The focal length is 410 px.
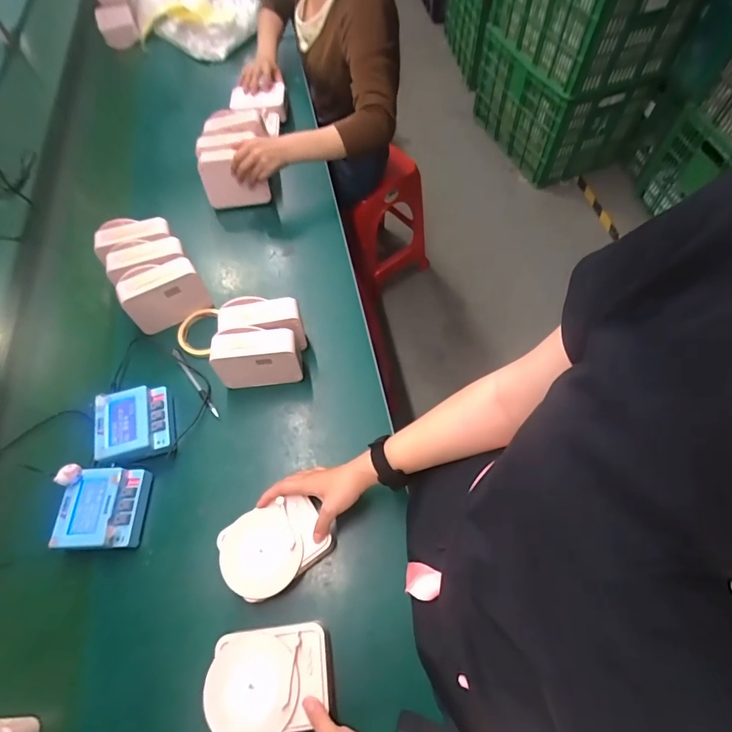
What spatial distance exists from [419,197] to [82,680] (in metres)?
1.372

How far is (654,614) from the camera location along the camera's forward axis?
0.176 m

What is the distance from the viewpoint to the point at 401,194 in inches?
53.25

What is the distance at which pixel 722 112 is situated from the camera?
1.392m

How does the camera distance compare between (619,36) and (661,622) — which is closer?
(661,622)

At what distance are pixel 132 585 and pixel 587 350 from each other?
24.51 inches

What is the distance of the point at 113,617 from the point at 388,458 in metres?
0.425

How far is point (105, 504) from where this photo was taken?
1.810 ft

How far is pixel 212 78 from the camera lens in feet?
4.055

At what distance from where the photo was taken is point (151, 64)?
1234 millimetres

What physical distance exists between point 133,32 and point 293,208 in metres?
0.934

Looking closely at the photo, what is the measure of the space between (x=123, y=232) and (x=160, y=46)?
0.850m

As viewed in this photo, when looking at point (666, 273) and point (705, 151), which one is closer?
point (666, 273)

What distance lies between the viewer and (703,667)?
16.0 centimetres

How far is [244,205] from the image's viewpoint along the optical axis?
0.866m

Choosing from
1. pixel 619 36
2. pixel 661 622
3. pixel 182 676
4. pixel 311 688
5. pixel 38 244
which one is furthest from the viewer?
pixel 619 36

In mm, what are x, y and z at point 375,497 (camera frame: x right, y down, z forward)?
(14, 190, 596)

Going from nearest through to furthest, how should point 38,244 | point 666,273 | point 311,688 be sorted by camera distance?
1. point 666,273
2. point 311,688
3. point 38,244

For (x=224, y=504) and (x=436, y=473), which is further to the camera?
(x=224, y=504)

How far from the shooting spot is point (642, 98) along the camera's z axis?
66.59 inches

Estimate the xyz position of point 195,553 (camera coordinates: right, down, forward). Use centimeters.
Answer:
(-23.5, 25.8, 56.9)

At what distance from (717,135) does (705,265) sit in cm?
175.8

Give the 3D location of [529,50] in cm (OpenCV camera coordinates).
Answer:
(69.9, -134.4, 176.1)
